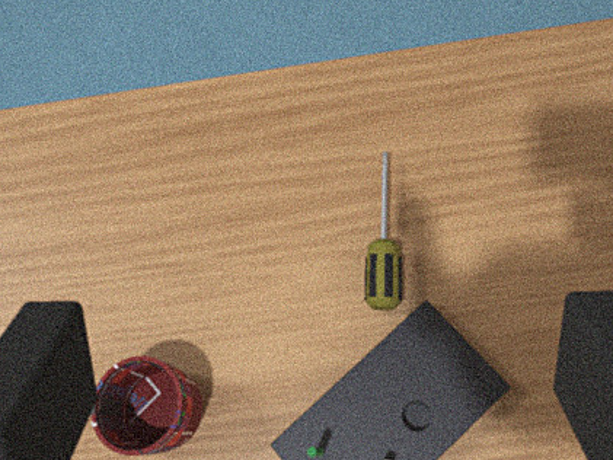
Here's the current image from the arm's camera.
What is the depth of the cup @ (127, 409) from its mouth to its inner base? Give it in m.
0.04
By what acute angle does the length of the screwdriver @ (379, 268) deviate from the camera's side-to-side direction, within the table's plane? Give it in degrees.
87
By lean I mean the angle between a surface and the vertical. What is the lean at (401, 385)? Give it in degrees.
90
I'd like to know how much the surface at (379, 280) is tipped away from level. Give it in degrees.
9
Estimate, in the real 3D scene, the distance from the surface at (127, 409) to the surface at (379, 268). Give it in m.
0.17
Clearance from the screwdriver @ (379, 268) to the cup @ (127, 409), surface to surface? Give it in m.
0.11
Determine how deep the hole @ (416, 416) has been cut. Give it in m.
0.01
